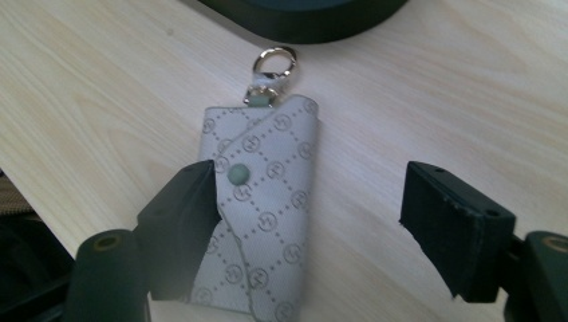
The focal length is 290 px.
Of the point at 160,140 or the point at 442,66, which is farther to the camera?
the point at 160,140

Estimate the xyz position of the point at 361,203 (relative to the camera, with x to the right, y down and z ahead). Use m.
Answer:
(0.041, 0.022, 0.154)

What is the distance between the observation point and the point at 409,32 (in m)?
0.173

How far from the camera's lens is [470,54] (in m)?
0.163

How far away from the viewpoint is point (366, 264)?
14.6 centimetres

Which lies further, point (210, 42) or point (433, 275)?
point (210, 42)

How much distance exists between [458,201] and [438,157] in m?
0.089

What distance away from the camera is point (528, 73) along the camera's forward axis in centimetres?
15.4

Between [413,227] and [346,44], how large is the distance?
12.6 centimetres

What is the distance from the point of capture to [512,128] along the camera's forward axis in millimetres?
148

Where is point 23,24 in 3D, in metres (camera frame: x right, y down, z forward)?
(-0.217, -0.113, 0.242)

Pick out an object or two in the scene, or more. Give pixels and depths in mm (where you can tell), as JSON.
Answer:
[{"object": "metal ring", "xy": [273, 63]}, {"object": "pouch", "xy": [268, 201], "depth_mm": 136}]

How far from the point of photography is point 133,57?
210mm

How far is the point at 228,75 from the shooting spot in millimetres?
190

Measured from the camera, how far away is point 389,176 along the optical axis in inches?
6.08

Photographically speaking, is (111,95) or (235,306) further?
(111,95)

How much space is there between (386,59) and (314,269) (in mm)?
126

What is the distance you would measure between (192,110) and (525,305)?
0.179m
